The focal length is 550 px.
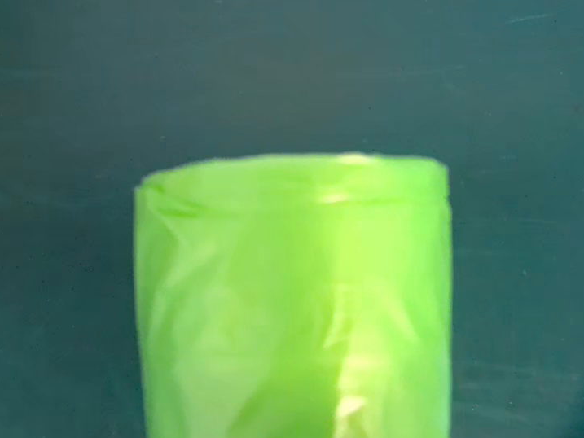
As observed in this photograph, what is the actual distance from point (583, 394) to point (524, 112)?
111mm

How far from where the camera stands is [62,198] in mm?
212

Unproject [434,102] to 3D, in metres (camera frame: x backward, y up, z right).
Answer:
(-0.229, 0.044, 0.060)

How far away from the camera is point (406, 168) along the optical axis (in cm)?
6.3

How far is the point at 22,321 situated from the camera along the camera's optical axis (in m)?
0.205

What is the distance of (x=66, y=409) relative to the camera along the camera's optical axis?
20.2cm

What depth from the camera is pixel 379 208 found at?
0.199 feet

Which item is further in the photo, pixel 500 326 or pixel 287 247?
pixel 500 326

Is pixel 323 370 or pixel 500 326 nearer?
pixel 323 370

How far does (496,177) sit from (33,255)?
0.610 ft

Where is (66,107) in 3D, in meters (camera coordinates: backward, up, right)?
(-0.217, 0.040, -0.088)

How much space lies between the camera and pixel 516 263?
22.2 cm

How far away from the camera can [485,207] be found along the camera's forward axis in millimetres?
224

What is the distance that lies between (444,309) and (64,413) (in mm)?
179

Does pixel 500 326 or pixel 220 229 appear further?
pixel 500 326

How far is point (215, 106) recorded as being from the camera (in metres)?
0.221

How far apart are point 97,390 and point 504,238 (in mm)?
169

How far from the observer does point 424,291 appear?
64mm

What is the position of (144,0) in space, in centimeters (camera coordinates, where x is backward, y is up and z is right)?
(-22.5, 8.2, -6.0)

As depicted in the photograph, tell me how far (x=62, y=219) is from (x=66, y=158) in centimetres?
2.2

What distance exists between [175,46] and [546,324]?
183 mm
